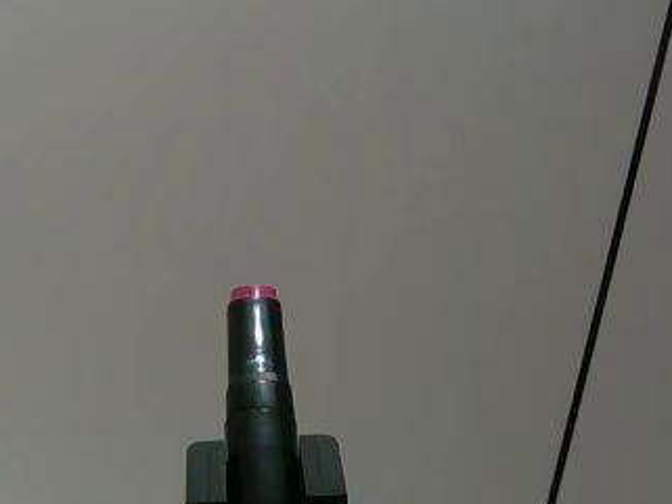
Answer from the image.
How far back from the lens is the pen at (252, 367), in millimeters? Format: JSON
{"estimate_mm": 159}
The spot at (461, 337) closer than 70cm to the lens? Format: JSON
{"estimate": true}
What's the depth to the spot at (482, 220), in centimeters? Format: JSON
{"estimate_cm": 41.9}
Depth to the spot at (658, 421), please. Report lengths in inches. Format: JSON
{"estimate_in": 16.2}
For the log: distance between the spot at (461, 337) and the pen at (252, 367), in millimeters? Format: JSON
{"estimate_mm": 276}
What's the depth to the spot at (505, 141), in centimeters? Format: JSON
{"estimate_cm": 41.5}
